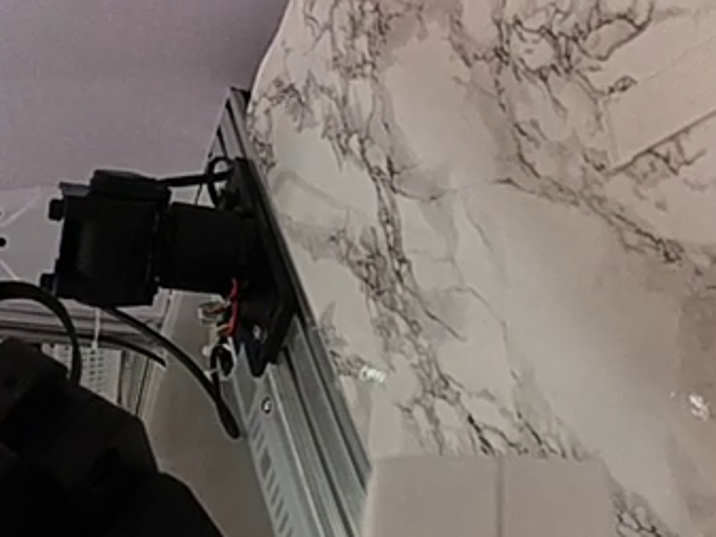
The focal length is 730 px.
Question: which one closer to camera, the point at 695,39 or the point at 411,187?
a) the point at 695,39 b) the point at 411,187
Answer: a

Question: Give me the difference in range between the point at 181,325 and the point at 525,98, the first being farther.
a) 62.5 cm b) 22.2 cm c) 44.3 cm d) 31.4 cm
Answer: c

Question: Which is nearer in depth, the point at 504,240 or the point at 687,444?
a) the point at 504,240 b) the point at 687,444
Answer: b

